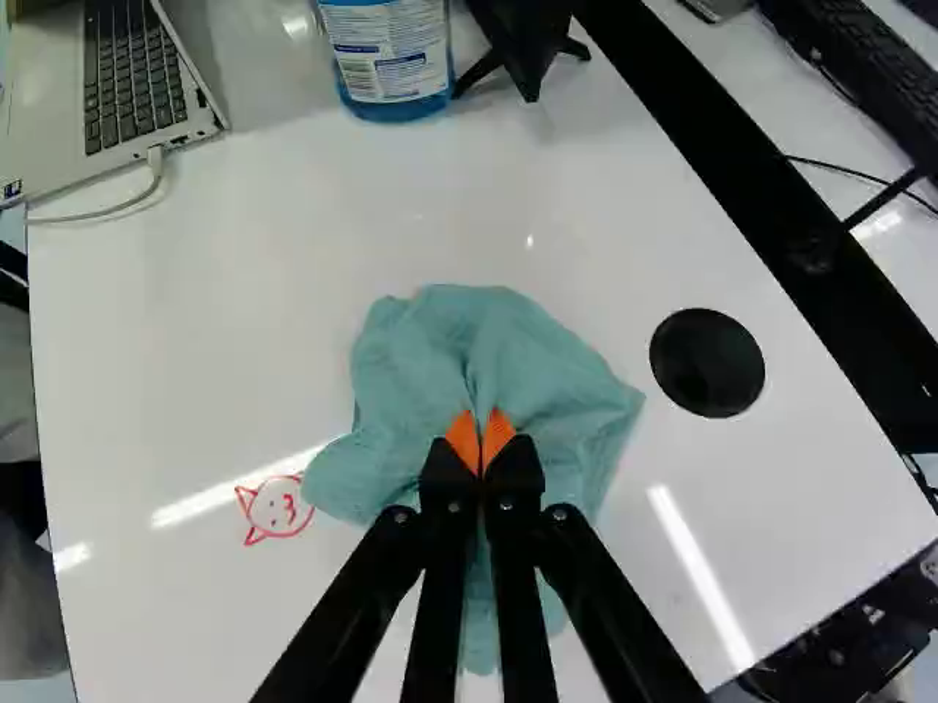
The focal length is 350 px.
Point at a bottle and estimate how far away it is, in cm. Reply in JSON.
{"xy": [392, 51], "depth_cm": 28.1}
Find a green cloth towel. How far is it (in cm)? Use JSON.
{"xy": [437, 355], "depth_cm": 22.1}
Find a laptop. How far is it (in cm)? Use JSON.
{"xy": [106, 87], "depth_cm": 33.6}
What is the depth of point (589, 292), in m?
0.291
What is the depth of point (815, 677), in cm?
71.3
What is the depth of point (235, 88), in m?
0.355
